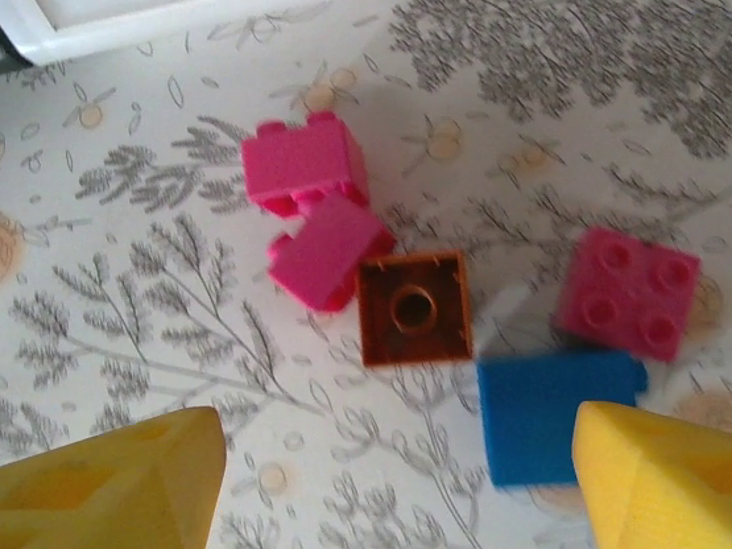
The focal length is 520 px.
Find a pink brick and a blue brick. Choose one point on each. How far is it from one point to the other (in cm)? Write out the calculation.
Pink brick: at (314, 261), depth ≈ 14.4 cm
Blue brick: at (530, 396), depth ≈ 13.2 cm
Gap in the image plane ≈ 6.7 cm
Depth gap = 14.4 − 13.2 = 1.2 cm
Straight-line distance = √(gap in the image plane² + depth gap²) = √(6.7² + 1.2²) = 6.8 cm
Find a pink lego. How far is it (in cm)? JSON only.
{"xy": [628, 293], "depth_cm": 14.2}
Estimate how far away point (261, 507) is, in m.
0.166
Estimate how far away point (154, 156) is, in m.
0.189
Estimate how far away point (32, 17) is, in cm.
15.6
